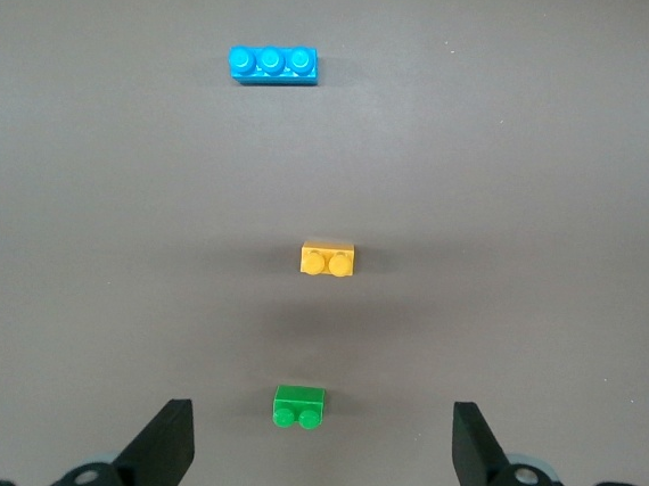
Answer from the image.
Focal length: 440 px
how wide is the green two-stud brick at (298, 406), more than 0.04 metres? Yes
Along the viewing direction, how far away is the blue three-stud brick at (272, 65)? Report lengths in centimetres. Its depth is about 47.7 centimetres.
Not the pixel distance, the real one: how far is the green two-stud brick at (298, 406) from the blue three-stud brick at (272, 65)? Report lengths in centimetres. approx 41.2 centimetres
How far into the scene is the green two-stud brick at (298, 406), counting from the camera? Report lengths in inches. The green two-stud brick at (298, 406) sits about 22.2 inches away.
